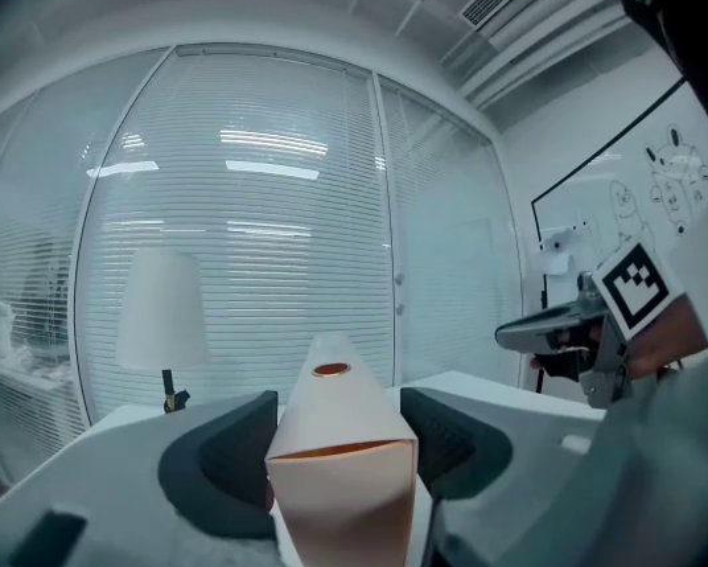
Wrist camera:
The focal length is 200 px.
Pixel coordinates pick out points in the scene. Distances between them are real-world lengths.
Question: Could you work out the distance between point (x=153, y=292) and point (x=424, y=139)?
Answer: My estimate is 1.223 meters.

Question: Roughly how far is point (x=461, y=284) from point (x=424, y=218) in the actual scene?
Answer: My estimate is 0.340 meters.

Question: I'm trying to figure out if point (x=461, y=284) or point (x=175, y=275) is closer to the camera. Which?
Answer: Pretty sure it's point (x=175, y=275).

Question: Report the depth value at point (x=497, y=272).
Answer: Its depth is about 1.005 meters.

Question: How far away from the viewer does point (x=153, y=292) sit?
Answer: Close to 0.198 meters.

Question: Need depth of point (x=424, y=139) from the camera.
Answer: I'd say 0.901 meters.

